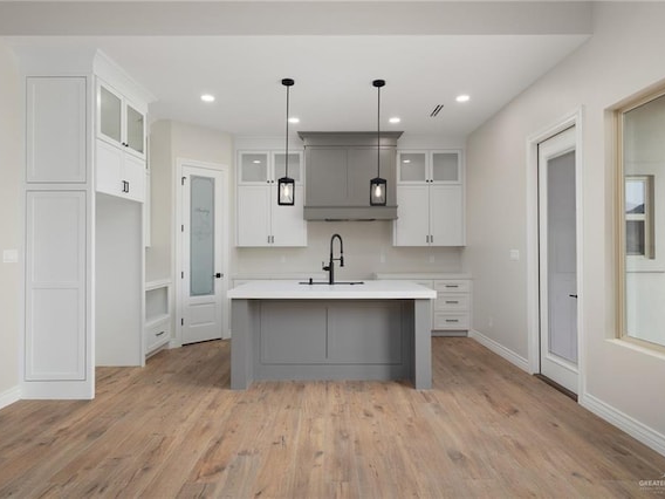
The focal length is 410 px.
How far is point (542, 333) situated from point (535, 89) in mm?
2279

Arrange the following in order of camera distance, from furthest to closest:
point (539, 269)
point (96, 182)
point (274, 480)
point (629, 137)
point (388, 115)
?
1. point (388, 115)
2. point (539, 269)
3. point (96, 182)
4. point (629, 137)
5. point (274, 480)

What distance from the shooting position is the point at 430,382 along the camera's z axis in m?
3.50

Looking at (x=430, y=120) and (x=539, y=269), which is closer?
(x=539, y=269)

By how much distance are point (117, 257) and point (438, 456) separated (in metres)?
3.51

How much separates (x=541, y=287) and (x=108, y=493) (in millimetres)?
3708

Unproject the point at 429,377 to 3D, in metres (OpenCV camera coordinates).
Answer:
(0.82, 1.09, 3.50)

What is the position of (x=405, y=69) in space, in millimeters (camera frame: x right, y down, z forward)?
(643, -1580, 3619)

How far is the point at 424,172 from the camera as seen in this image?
5.88m

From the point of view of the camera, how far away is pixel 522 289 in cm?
410

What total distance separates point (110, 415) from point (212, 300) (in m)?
2.47

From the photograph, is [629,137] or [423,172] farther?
[423,172]

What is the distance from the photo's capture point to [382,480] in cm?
211

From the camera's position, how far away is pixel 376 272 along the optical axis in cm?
618

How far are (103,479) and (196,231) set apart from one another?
3495 millimetres

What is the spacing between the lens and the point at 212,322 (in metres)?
5.40

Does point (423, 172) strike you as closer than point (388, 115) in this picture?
No

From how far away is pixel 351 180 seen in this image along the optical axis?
5.56 metres

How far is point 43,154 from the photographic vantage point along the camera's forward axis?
3.25 metres

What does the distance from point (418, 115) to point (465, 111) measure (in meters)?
0.53

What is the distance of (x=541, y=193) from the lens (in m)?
3.89

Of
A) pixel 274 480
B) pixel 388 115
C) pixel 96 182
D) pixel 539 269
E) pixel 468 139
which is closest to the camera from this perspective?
pixel 274 480

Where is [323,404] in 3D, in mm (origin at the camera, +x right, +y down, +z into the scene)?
(-68, 1186, 3146)
